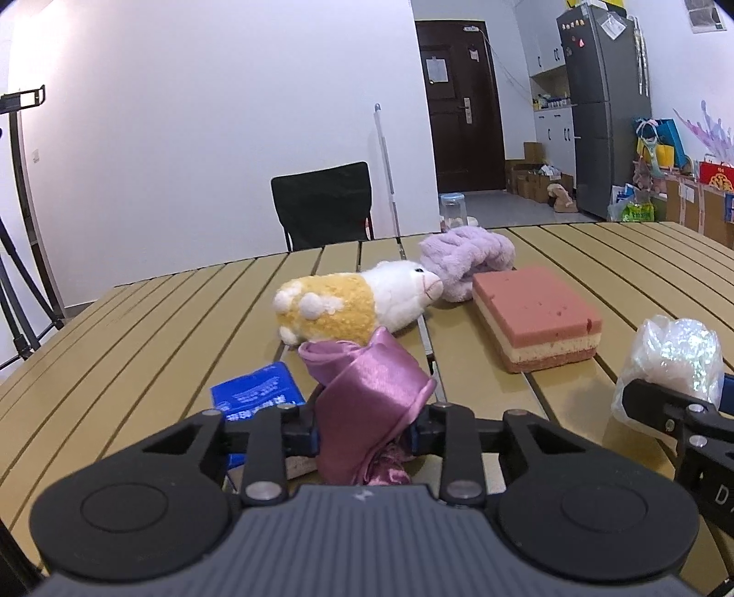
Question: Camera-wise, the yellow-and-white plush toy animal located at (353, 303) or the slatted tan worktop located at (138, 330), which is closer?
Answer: yellow-and-white plush toy animal

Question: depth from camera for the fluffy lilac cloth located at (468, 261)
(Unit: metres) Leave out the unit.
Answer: 0.273

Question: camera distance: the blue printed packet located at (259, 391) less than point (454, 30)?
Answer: yes

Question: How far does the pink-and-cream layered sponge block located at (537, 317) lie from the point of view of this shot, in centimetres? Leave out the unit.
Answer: 20.3

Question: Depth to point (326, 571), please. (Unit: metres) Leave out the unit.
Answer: 0.039

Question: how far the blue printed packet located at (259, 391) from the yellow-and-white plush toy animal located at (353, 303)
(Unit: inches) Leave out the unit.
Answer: 3.3

